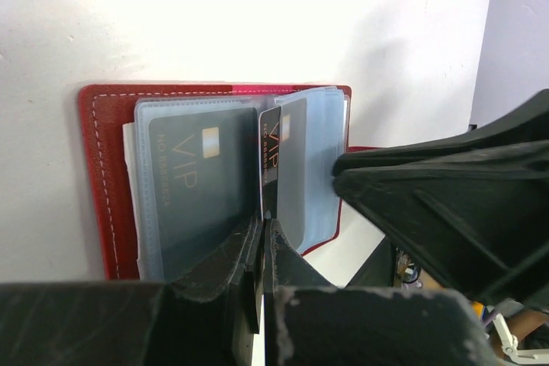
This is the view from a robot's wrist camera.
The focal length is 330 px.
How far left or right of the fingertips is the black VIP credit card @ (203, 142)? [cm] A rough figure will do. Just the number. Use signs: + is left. +2
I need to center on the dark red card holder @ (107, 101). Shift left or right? left
